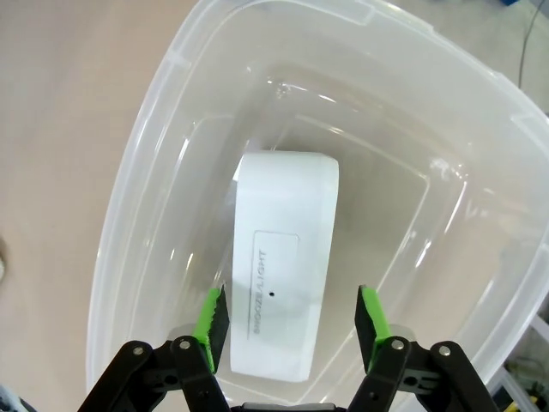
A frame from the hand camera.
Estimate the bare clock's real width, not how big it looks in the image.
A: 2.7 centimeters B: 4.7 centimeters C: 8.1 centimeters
B

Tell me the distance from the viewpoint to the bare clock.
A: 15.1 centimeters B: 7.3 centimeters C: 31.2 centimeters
A

